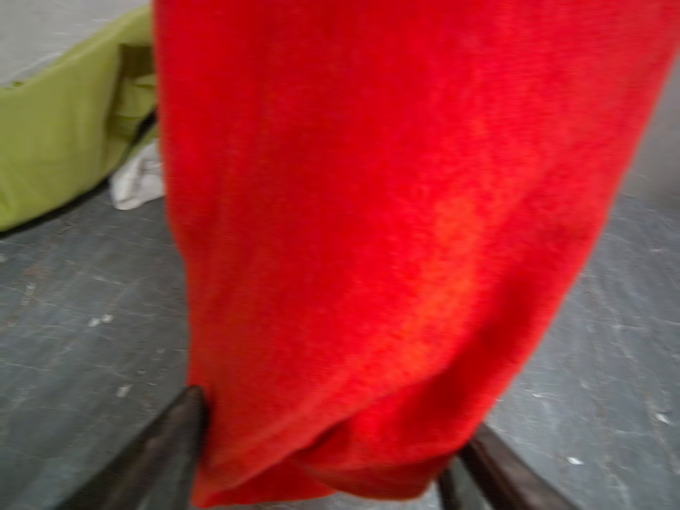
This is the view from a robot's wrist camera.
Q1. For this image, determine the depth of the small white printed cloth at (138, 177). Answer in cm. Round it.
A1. 26 cm.

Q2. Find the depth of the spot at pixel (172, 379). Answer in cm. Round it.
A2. 17 cm.

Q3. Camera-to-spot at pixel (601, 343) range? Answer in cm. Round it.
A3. 24 cm.

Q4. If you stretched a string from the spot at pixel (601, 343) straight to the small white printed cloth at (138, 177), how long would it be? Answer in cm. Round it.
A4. 41 cm.

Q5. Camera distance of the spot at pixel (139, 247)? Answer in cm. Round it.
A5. 23 cm.

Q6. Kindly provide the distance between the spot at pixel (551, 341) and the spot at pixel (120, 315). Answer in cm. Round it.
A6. 32 cm.

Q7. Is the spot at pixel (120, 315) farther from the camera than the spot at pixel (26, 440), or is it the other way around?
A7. The spot at pixel (120, 315).

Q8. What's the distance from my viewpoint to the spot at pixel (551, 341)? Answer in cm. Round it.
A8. 23 cm.

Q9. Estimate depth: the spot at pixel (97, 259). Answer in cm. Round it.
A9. 21 cm.

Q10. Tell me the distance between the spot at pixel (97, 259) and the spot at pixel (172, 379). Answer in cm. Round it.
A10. 12 cm.

